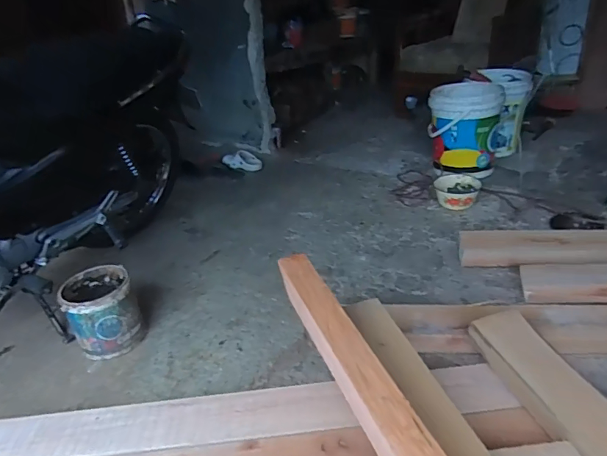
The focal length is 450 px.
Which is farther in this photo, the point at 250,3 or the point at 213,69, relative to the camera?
the point at 213,69

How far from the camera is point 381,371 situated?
68.1 cm

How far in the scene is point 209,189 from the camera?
2.17m

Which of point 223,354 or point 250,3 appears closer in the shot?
point 223,354

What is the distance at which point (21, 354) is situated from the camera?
1267mm

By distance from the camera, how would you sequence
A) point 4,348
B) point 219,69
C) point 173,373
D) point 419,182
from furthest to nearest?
point 219,69 → point 419,182 → point 4,348 → point 173,373

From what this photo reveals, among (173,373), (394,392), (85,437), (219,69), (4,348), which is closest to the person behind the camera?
(394,392)

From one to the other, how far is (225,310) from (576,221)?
4.049 feet

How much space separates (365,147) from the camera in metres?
2.36

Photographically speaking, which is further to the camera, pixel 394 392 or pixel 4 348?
pixel 4 348

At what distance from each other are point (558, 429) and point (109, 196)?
4.412 ft

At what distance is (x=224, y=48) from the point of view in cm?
236.7

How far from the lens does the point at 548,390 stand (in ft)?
2.78

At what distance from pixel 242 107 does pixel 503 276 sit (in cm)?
174.0

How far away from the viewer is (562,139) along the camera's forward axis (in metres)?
2.24

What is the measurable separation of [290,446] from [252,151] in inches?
70.77

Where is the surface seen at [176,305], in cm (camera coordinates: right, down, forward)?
(-39.5, 24.2, 138.8)

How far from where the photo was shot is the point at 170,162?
1815 millimetres

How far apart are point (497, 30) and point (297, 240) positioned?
1.62 metres

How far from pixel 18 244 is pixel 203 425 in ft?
2.53

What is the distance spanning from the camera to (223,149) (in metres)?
2.40

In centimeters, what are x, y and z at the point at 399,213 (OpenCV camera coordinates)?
(38.1, -5.7, 176.7)

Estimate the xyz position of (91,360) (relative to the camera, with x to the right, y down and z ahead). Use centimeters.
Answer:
(-57.7, 36.1, 121.1)
